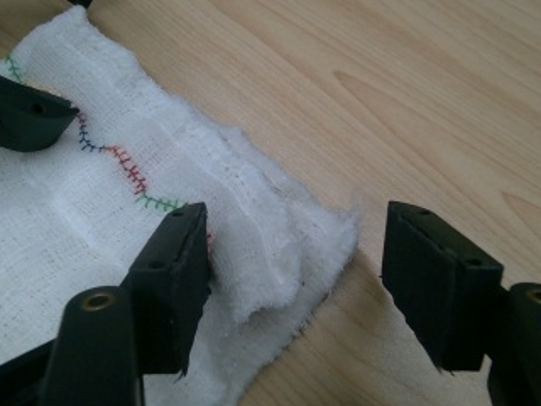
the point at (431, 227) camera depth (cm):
7.8
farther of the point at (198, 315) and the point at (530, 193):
point at (530, 193)
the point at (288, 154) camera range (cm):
13.1
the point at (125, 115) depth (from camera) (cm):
11.1
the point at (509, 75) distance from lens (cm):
15.0
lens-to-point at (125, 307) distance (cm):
6.0
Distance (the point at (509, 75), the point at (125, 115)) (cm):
14.9
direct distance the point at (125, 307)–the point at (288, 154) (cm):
8.4
